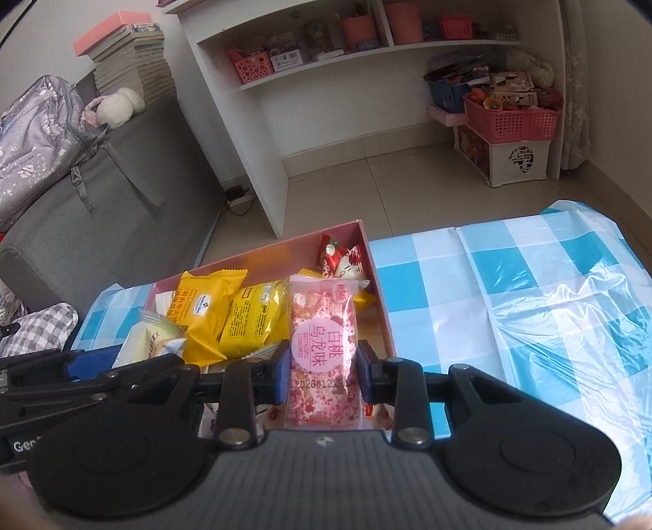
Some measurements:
Q: Looking at this photo, what's the depth of the point at column 183, row 44? I need it in cm. Digits only.
A: 73.4
Q: Find a grey sofa. Give the pixel, then the depth in cm. (Use unknown if it's out of view.)
A: column 101, row 195, 50.9 cm
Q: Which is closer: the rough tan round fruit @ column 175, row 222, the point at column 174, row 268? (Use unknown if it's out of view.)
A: unknown
Q: Point to a decorated storage box. (Use unknown if it's out of view.)
A: column 513, row 161
Q: I want to know how far the point at column 459, row 274 is from the camera. I need it in cm. Digits only.
A: 26.1
